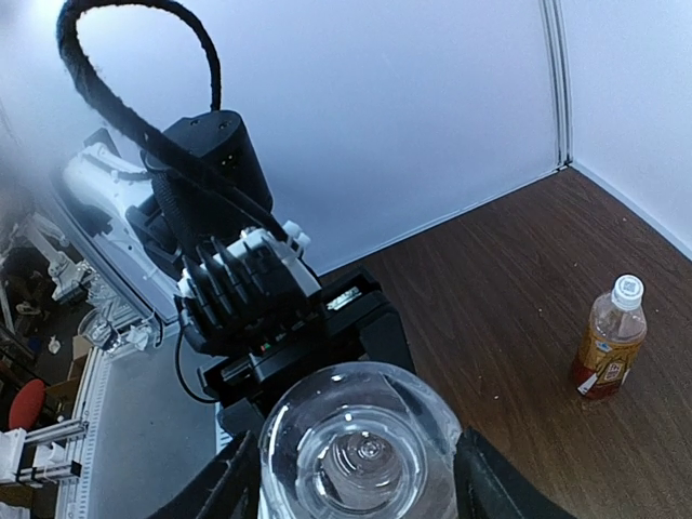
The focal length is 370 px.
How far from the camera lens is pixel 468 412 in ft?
1.40

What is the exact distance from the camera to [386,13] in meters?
0.50

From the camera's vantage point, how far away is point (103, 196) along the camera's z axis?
0.950 feet

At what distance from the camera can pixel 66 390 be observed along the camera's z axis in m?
1.20

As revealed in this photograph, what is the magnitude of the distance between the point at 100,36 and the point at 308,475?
0.63 metres

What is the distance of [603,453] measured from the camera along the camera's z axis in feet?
1.04

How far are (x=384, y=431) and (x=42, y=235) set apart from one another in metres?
1.41

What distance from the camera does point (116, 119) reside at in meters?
0.08

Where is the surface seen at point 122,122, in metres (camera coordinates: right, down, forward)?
(-0.059, -0.035, 0.078)

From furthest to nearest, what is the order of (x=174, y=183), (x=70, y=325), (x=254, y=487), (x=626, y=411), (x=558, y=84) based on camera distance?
(x=70, y=325), (x=558, y=84), (x=626, y=411), (x=174, y=183), (x=254, y=487)

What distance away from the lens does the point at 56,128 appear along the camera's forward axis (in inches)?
17.98

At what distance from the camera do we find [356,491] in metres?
0.09

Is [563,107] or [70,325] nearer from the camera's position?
[563,107]

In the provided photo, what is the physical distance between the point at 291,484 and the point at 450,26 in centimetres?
66.7

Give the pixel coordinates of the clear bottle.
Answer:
[362, 454]

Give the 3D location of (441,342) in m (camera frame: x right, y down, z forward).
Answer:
(0.132, 0.124, 0.517)

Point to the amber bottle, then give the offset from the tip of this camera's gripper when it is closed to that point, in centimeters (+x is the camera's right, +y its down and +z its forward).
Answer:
(610, 344), offset (25.4, 3.1, 20.1)

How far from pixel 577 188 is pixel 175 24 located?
0.78m

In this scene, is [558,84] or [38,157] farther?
[558,84]
